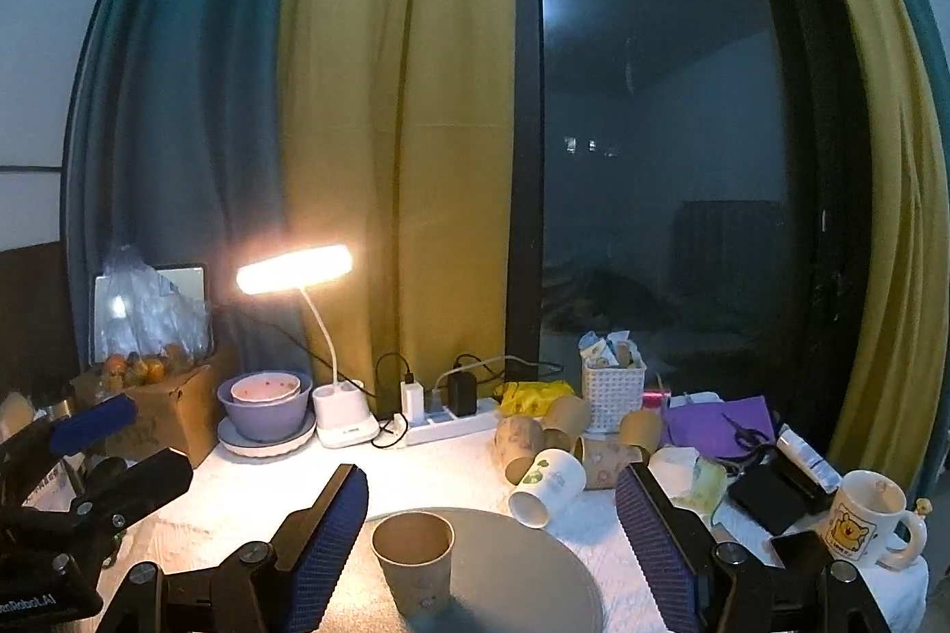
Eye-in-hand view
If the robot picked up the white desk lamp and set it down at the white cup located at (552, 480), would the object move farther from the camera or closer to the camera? closer
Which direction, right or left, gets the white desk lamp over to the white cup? right
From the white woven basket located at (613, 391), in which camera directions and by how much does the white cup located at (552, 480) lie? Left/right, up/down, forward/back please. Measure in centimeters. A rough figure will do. left by 13; down by 8; back by 20
